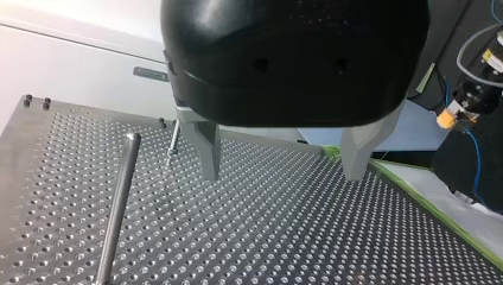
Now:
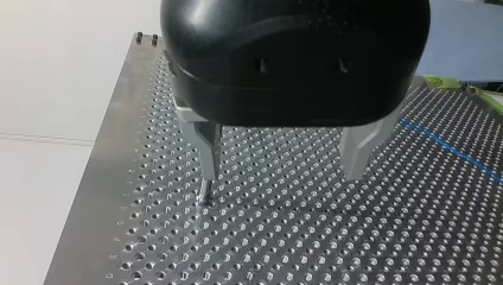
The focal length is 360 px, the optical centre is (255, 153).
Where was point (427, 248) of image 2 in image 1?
out of view
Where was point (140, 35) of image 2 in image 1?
[29, 97]
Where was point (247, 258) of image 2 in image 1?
out of view
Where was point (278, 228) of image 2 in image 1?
out of view
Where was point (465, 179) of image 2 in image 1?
[372, 241]
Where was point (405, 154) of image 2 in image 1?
[316, 219]
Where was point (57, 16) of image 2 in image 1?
out of view
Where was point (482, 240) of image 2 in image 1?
out of view
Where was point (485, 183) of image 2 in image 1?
[390, 243]
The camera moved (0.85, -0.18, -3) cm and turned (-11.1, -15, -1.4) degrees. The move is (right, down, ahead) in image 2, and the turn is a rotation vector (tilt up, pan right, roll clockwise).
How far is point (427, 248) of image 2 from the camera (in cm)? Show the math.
Match in image 1: out of view, so can't triangulate
Depth ≈ 42.8 cm
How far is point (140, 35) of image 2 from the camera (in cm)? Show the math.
Match in image 1: (29, 97)
Lens distortion: small
Corrected for the turn = (29, 97) rotated by (11.1, 15, 1.4) degrees = (139, 29)
Disparity in y = 29 - 35 = -6 px, too small to triangulate
Depth ≈ 74.8 cm
